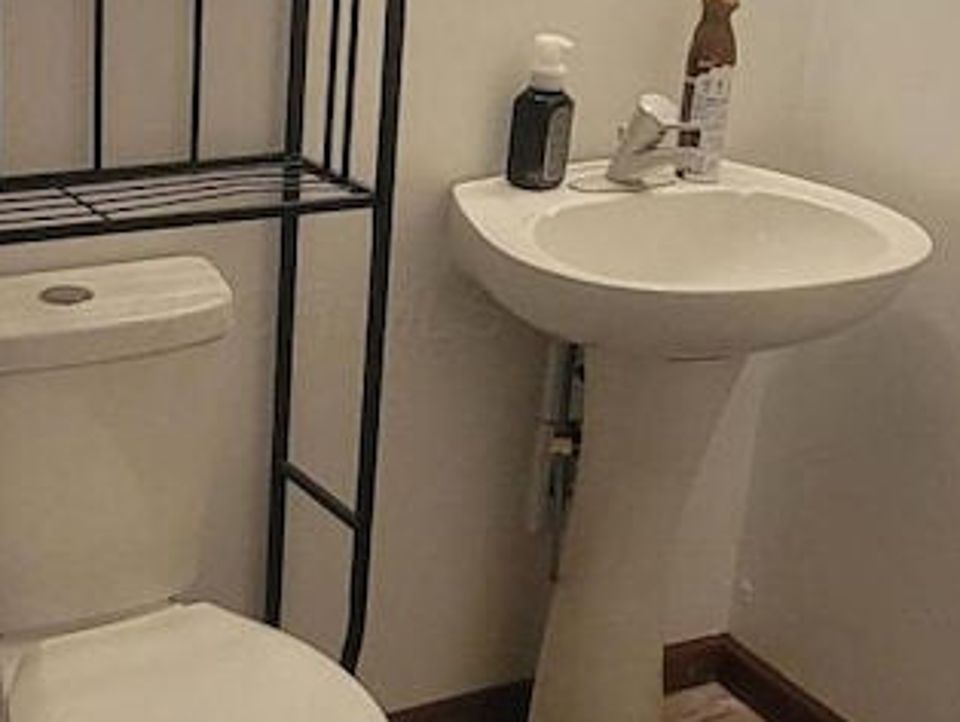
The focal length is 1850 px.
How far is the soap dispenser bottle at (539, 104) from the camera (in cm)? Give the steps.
Endpoints: (550, 35), (533, 194)
True size ~ 18.7 cm
Apparent size = sqrt((550 - 533)**2 + (194 - 35)**2) = 160 px
Distance = focal length * true size / apparent size = 1850 * 18.7 / 160 = 216.2 cm
